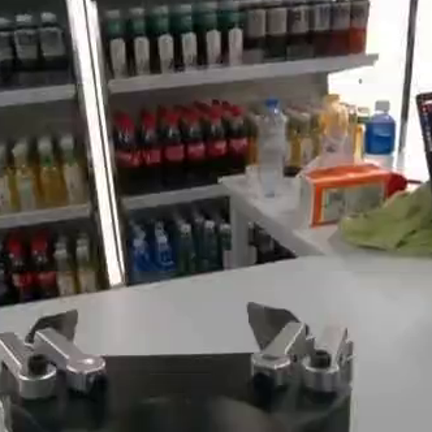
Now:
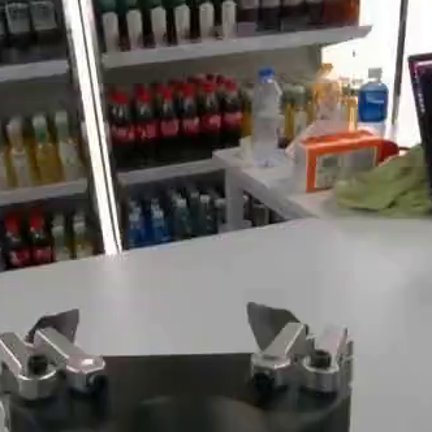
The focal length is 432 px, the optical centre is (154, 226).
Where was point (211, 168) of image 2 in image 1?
[216, 194]
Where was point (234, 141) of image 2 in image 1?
[240, 168]
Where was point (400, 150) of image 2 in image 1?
[408, 183]
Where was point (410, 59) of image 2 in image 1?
[418, 96]
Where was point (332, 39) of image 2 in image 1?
[339, 67]
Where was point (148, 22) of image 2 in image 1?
[156, 49]
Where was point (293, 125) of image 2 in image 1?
[299, 152]
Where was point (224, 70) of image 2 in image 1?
[230, 97]
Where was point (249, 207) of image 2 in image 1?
[253, 234]
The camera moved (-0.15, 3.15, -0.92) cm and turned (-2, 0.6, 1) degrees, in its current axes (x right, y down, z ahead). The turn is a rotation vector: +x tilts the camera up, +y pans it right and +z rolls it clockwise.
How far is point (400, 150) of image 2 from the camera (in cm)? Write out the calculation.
Match in image 1: (408, 183)
Lens distortion: small
Corrected for the turn = (408, 183) rotated by (2, -0.6, -1) degrees = (402, 164)
Disparity in y = 164 - 150 = 14 px
Pixels from centre = 164 - 226 = -62 px
Depth = (focal length × move down - pixels from centre × move ahead) / disparity = (432 × 3.15 - (-62) × (-0.92)) / 14 = (1360.8 - 57.04) / 14 = 1303.76 / 14 = 93.1 cm
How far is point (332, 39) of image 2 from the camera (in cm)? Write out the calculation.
Match in image 1: (339, 67)
Lens distortion: small
Corrected for the turn = (339, 67) rotated by (2, -0.6, -1) degrees = (333, 47)
Disparity in y = 47 - 39 = 8 px, too small to triangulate
Depth by eye ≈ 138.9 cm
